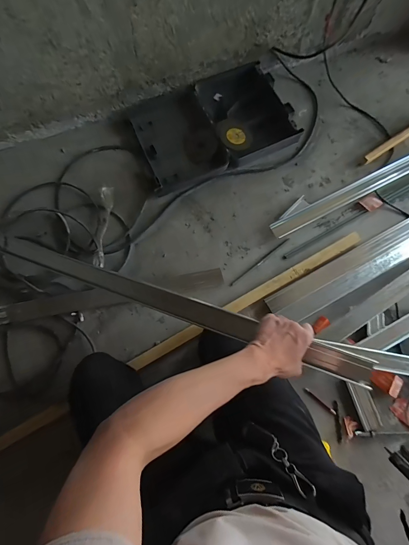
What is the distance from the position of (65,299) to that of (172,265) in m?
0.31

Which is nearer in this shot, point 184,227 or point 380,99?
point 184,227

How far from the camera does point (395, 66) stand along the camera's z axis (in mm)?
973

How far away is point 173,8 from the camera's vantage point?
697 millimetres

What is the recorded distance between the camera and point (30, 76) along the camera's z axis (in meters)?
0.73

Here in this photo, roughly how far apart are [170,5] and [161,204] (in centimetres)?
48.4

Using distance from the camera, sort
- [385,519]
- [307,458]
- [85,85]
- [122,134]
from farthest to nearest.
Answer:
[122,134] > [85,85] > [385,519] > [307,458]

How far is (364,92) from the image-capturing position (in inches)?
37.95

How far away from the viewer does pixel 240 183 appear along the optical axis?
0.88m

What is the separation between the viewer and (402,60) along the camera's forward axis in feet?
3.19

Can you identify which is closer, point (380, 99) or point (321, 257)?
point (321, 257)

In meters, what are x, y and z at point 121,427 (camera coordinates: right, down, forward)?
(-0.092, 0.172, 0.312)

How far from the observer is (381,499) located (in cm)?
65.5

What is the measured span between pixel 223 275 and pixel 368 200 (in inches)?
19.91

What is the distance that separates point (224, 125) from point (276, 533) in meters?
0.93

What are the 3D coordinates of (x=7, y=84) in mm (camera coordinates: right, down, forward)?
(-513, -490, 726)

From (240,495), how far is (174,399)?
7.26 inches

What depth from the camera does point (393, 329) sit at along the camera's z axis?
0.76 meters

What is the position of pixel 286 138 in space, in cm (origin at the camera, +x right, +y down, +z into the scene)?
(26.2, -42.7, 89.2)

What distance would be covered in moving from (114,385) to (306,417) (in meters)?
0.41

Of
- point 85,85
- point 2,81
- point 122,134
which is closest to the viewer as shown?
point 2,81

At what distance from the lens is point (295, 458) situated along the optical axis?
1.507ft

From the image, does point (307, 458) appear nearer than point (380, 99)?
Yes
